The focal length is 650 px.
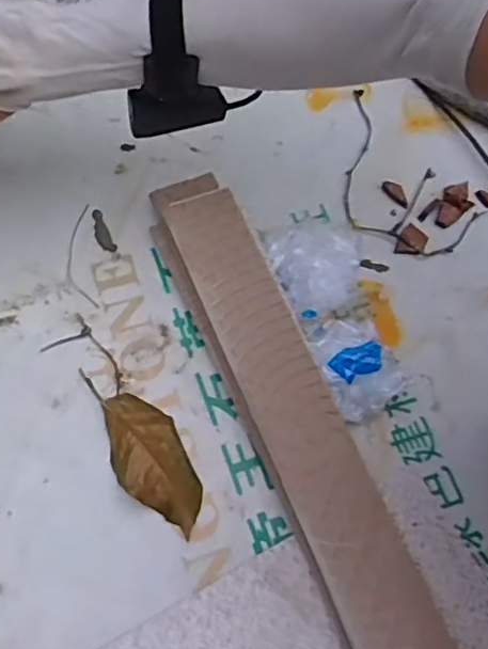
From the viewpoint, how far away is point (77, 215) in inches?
22.62

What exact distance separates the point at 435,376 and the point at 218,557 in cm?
22.8

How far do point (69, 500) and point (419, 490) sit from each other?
0.877 feet

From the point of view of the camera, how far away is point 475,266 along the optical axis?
584 millimetres

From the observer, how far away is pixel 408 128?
0.631 metres

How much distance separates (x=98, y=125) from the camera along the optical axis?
0.607 m

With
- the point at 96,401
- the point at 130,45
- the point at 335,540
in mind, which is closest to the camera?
the point at 130,45

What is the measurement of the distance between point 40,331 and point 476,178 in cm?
42.1

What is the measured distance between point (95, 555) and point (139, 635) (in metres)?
0.063

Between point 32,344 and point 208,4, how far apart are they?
29.2cm

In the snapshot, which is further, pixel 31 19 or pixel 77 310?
pixel 77 310

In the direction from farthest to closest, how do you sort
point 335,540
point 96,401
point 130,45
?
point 96,401 > point 335,540 > point 130,45

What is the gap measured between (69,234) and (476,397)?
0.373 m

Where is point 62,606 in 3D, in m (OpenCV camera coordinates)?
(-0.129, 0.200, 0.455)

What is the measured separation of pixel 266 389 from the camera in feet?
1.611

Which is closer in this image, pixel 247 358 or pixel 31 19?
pixel 31 19

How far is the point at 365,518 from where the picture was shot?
46.5 centimetres

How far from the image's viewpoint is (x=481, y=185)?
2.012ft

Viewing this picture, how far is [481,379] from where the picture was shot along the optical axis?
0.547 metres

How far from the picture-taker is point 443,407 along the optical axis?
53.5 centimetres

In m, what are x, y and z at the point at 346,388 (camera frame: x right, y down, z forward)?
(0.079, 0.049, 0.507)

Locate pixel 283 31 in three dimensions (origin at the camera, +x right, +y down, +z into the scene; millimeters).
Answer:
(24, -177, 391)
